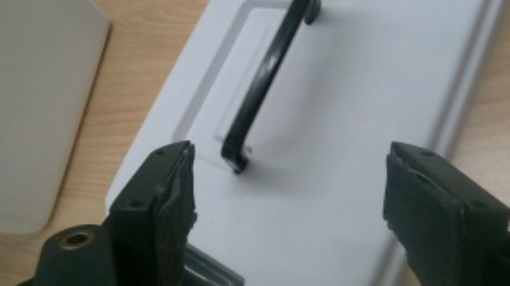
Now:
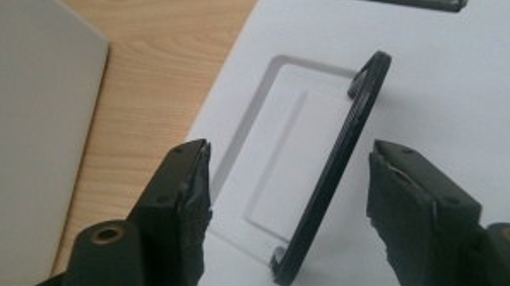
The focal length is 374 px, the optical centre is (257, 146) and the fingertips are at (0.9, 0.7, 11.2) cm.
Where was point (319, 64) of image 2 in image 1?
[280, 1]
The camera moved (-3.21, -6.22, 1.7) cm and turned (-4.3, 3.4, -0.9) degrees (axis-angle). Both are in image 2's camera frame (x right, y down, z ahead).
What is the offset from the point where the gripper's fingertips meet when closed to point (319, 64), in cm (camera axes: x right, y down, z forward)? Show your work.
In image 1: (280, 1)
Lens distortion: small
Without the rotation = (280, 1) rotated by (4.3, -3.4, 0.9) degrees = (261, -32)
Parallax in y = -32 - 64 = -96 px
Pixels from centre = -32 - 146 = -178 px
Depth = (focal length * move down - pixels from centre * move ahead) / parallax = (374 * (-6.22) - (-178) * 1.7) / (-96) = (-2326.28 - (-302.6)) / (-96) = -2023.68 / (-96) = 21.1 cm
Right of the camera = (x - centre x) * depth / focal length = (319 - 257) * 21.1 / 374 = 3.5 cm
Down from the camera = (y - centre y) * depth / focal length = (64 - 146) * 21.1 / 374 = -4.6 cm
From the fingertips = (right, down, depth) - fingertips = (3.5, -4.6, 21.1) - (0.9, 0.7, 11.2) = (2.6, -5.3, 9.9) cm
Would closing now pinch that exact spot? no
